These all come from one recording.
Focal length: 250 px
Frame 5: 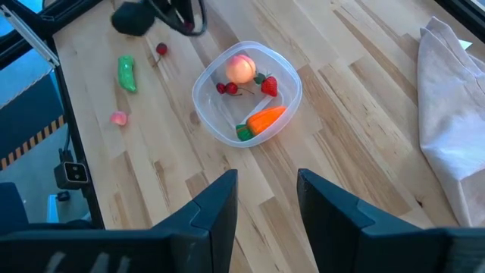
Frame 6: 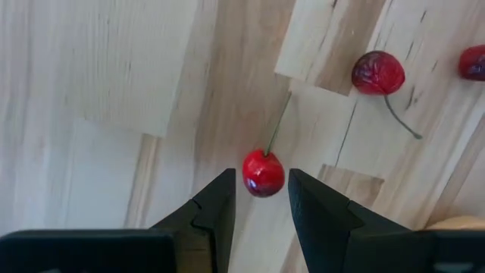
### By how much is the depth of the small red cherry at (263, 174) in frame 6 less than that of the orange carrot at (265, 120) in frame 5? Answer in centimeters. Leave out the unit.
30.4

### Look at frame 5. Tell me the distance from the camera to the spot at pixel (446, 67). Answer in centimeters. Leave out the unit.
37.2

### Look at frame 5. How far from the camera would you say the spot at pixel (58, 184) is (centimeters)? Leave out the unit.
45.3

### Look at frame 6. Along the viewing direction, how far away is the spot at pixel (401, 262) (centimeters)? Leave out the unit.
4.3

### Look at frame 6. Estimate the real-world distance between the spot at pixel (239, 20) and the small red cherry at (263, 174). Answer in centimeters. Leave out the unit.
7.2

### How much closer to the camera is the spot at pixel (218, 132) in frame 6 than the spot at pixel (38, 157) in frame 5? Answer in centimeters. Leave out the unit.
42.7

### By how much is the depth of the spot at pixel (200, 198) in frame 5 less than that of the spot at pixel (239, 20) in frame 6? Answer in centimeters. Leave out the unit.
3.8

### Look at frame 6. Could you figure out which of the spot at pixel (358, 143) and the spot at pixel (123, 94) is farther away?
spot at pixel (358, 143)

